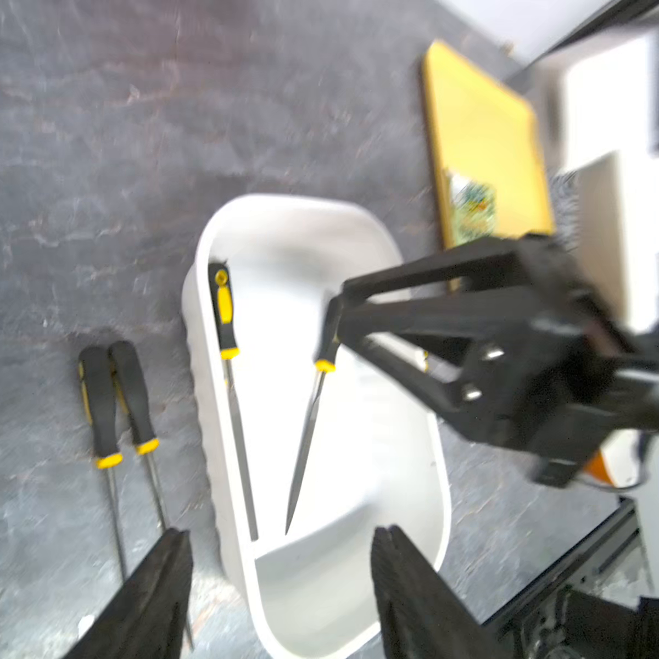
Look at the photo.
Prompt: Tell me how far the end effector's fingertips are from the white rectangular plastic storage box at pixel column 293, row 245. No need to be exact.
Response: Roughly 22 centimetres

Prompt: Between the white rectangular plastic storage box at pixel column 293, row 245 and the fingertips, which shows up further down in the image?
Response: The fingertips

